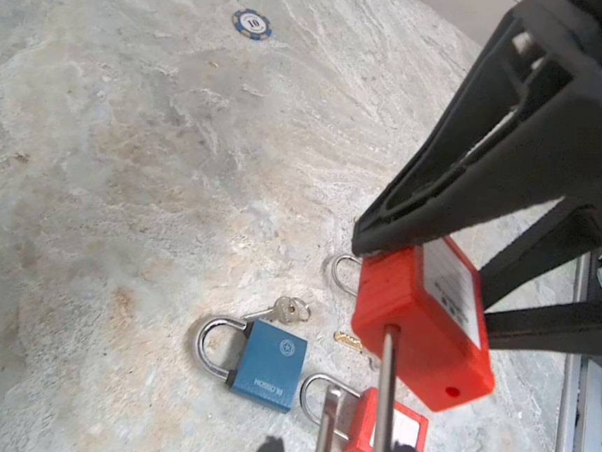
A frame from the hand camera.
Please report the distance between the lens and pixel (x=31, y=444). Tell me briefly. Somewhere near 25.9 centimetres.
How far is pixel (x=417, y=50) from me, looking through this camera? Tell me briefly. 56.5 centimetres from the camera.
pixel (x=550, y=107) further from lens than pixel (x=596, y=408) No
